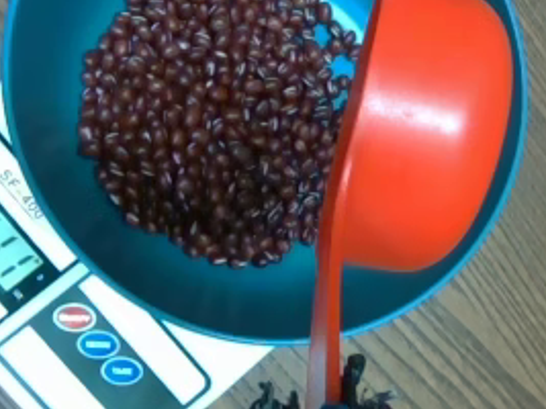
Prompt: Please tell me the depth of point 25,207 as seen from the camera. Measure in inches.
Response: 10.6 in

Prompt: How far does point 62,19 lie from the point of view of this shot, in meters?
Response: 0.226 m

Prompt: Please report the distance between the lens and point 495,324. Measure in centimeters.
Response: 33.1 cm

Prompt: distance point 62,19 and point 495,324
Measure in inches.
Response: 9.6 in

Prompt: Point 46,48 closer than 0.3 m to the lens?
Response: Yes

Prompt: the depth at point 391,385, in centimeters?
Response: 31.8 cm

